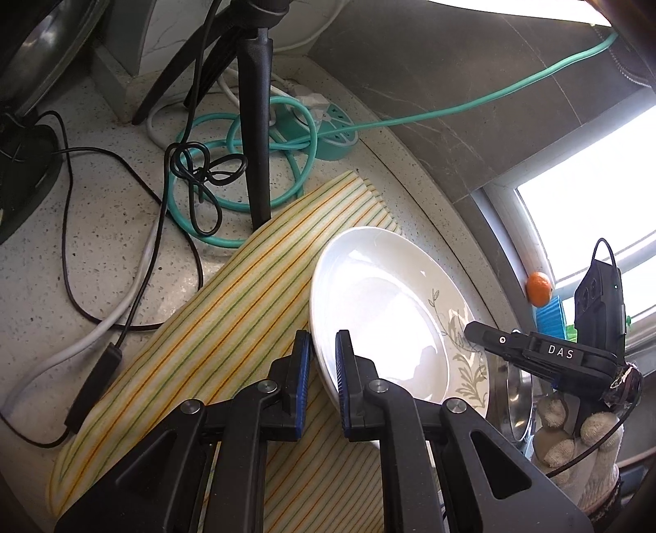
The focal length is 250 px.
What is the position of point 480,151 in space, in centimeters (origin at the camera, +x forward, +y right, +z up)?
(28.7, 23.1, 17.8)

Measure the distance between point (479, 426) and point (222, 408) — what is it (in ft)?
0.265

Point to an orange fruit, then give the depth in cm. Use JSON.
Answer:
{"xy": [539, 289], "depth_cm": 36.6}

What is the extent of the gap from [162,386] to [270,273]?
9.9 centimetres

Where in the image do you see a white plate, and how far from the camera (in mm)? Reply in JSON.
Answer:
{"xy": [381, 312], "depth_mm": 186}

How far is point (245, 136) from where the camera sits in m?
0.134

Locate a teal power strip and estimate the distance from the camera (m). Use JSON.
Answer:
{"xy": [336, 131], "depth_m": 0.250}

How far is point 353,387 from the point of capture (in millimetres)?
78

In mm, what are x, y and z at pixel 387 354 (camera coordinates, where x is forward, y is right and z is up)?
(172, 46, -59)

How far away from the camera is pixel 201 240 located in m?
0.162

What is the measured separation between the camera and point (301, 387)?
0.079 metres

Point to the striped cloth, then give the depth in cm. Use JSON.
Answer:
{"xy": [205, 328], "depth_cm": 12.9}

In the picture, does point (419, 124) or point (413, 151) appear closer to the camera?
point (419, 124)

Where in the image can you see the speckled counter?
(103, 213)

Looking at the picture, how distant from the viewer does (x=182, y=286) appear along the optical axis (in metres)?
0.159

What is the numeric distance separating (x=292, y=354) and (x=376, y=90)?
15.15 inches

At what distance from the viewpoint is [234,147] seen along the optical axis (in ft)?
0.649

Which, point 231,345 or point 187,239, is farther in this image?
point 187,239

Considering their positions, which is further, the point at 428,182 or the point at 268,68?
the point at 428,182

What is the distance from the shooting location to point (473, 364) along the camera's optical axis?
0.599 ft

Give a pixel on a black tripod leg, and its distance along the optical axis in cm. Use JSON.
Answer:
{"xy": [256, 123], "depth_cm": 12.9}

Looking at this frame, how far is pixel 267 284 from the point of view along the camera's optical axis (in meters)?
0.159

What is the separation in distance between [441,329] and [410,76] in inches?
13.33
